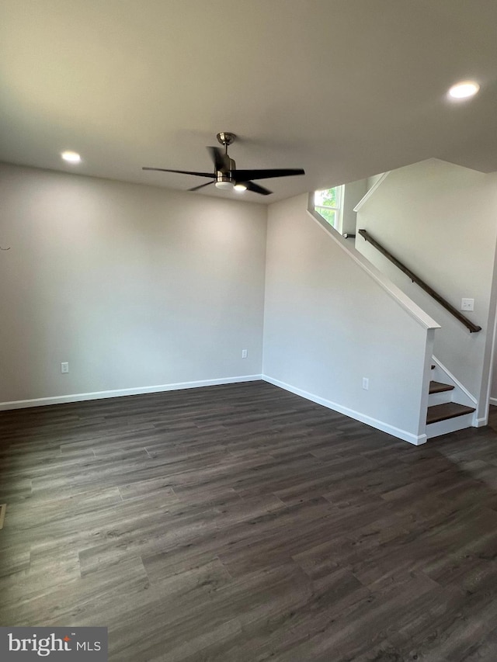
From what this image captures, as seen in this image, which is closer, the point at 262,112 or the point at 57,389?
the point at 262,112

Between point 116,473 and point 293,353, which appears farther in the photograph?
point 293,353

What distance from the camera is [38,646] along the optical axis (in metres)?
1.42

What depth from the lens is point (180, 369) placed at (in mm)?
5023

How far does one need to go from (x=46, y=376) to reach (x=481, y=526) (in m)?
4.36

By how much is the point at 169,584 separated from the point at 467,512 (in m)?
1.95

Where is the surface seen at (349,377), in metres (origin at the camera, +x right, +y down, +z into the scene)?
(1.16, 0.54, 4.16)

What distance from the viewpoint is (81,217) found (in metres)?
4.22

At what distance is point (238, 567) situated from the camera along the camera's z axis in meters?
1.86

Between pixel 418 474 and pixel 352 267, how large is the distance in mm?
2226

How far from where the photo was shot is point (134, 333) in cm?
465

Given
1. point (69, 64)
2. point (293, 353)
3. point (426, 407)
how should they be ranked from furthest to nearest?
point (293, 353), point (426, 407), point (69, 64)

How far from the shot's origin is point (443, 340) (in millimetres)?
4305

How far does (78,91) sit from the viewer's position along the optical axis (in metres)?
2.32

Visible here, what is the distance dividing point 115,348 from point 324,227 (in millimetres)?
3017

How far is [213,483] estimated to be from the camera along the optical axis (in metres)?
2.66

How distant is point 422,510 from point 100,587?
1984 mm

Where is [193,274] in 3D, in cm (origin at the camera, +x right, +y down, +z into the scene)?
(-75, -78, 496)

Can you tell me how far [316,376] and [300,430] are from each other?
107 centimetres

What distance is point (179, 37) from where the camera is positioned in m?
1.77

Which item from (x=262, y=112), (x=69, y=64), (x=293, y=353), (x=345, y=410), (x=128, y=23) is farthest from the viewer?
(x=293, y=353)

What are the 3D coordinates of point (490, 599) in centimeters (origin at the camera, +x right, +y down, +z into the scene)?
(114, 127, 170)

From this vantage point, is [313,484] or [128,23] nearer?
[128,23]
